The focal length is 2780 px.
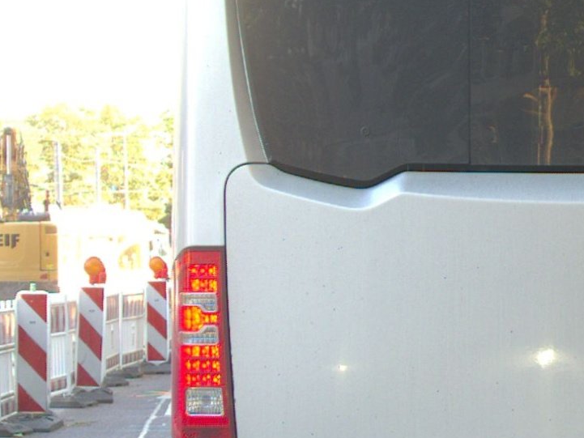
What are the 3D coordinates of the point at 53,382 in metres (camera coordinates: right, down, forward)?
(-2.04, 1.39, 23.89)

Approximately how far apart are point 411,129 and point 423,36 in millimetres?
277

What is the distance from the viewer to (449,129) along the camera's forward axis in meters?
8.18

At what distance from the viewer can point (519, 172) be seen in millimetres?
8212

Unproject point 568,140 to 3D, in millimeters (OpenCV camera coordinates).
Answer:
(813, -231, 8160)

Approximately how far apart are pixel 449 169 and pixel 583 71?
0.49 m

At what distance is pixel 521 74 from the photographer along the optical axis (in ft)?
26.8

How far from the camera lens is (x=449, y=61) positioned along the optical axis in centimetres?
815

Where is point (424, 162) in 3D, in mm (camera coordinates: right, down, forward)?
(393, -168, 8197)

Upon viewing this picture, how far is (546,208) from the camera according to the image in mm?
8176

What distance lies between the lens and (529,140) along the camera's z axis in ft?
26.9

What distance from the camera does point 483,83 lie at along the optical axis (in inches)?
322

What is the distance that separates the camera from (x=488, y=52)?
8139 millimetres

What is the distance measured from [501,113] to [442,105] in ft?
0.59

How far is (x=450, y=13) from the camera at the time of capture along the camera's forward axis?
822cm
